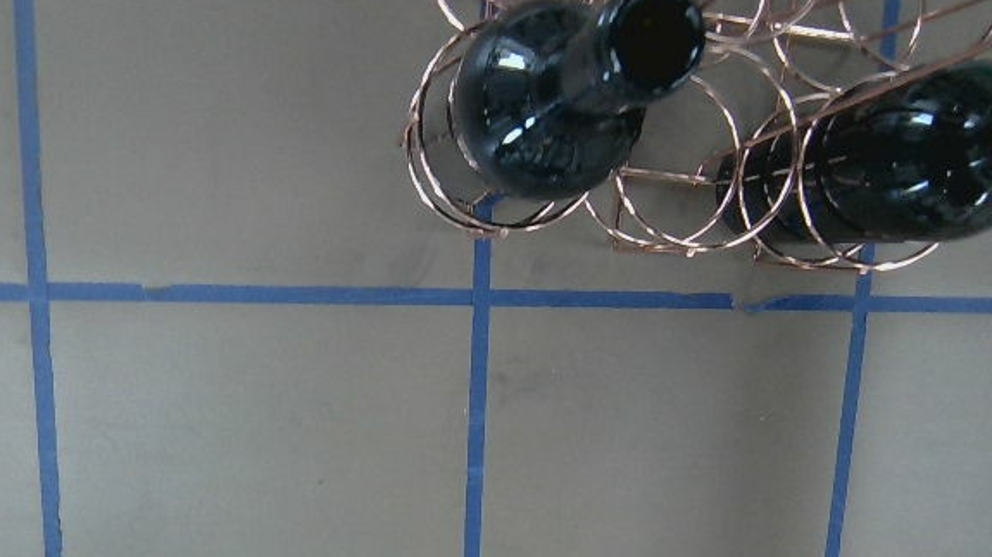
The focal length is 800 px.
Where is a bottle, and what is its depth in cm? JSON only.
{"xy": [556, 80], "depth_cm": 25.8}
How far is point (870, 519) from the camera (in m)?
0.514
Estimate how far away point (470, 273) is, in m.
0.456
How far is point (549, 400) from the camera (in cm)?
47.5
